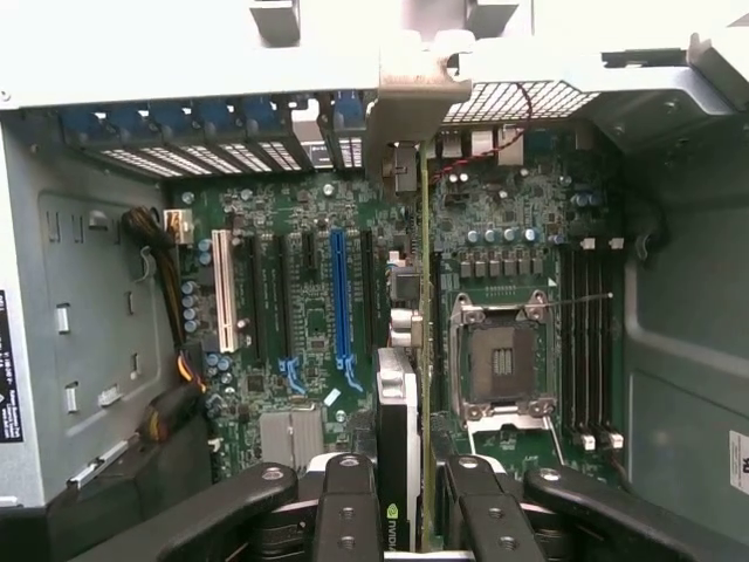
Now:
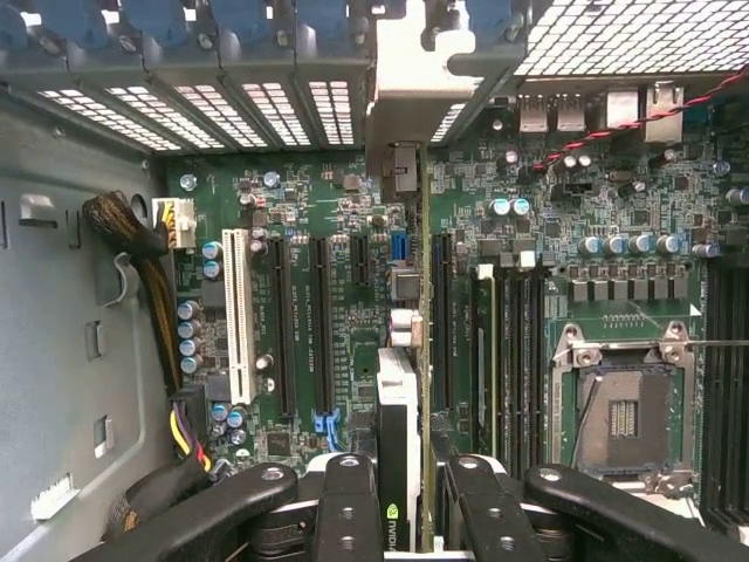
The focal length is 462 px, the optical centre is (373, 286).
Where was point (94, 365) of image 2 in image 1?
[128, 320]
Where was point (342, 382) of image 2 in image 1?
[299, 337]
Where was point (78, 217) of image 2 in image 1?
[119, 223]
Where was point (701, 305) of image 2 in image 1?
[556, 278]
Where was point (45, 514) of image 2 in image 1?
[105, 402]
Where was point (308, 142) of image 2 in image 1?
[270, 169]
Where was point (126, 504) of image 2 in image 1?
[152, 408]
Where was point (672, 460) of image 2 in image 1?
[539, 391]
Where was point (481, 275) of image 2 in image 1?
[393, 259]
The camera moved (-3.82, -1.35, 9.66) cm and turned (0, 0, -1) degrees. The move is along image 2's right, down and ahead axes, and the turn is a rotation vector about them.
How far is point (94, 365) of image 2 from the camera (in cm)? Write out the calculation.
Match in image 1: (128, 320)
Lens distortion: small
With the camera's turn undone = (128, 320) rotated by (0, 0, 1) degrees = (127, 316)
Disparity in y = 316 - 365 = -49 px
Pixels from centre = 316 - 286 = 30 px
Depth = (focal length * move down - pixels from centre * move ahead) / disparity = (462 * (-1.35) - 30 * 9.66) / (-49) = (-623.7 - 289.8) / (-49) = -913.5 / (-49) = 18.6 cm
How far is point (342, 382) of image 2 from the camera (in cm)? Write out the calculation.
Match in image 1: (299, 337)
Lens distortion: small
With the camera's turn undone = (299, 337) rotated by (0, 0, 1) degrees = (298, 336)
Disparity in y = 336 - 382 = -46 px
Pixels from centre = 336 - 286 = 50 px
Depth = (focal length * move down - pixels from centre * move ahead) / disparity = (462 * (-1.35) - 50 * 9.66) / (-46) = (-623.7 - 483) / (-46) = -1106.7 / (-46) = 24.1 cm
